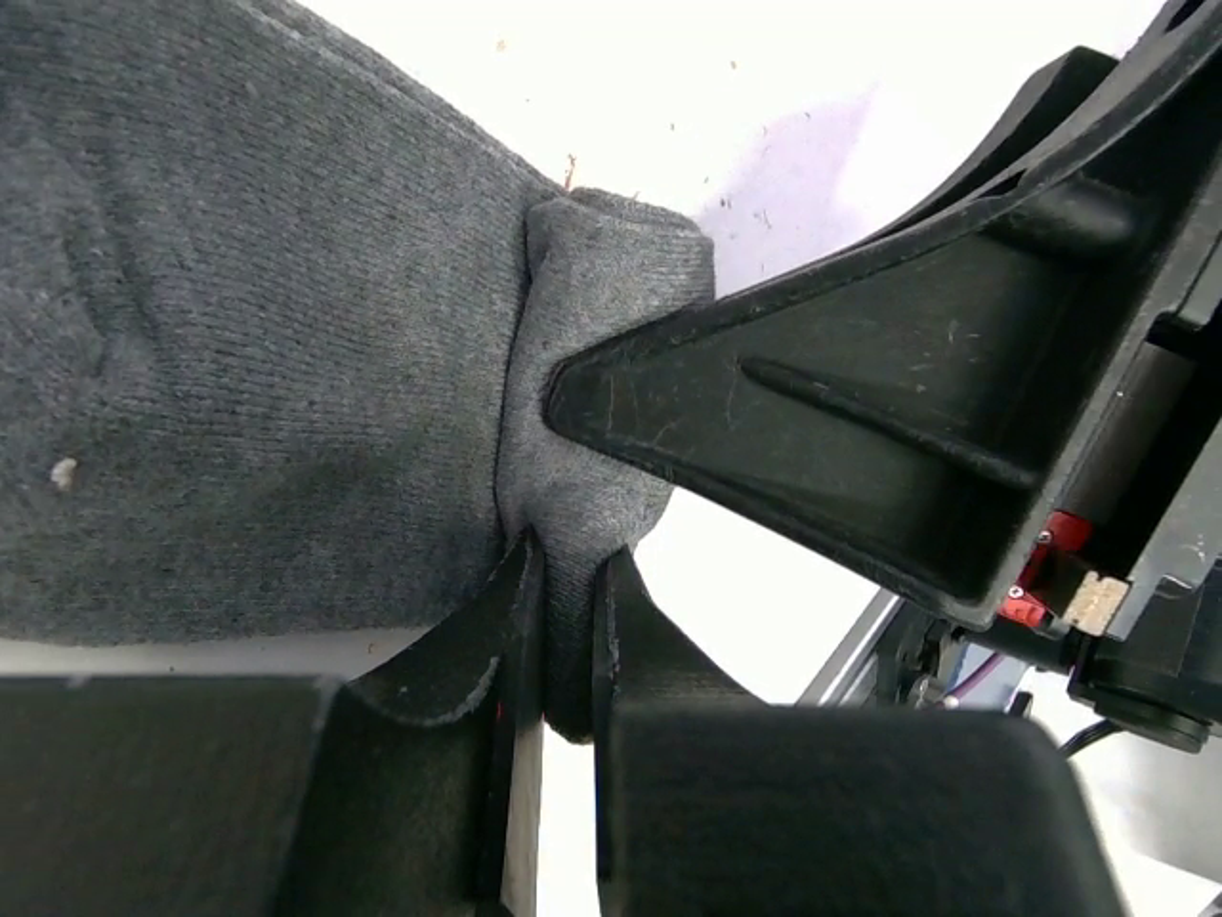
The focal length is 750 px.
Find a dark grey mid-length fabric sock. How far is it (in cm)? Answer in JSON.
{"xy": [287, 287], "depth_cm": 10.7}
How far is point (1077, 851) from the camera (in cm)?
3.2
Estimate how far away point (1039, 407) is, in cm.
11.4
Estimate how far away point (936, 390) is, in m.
0.121
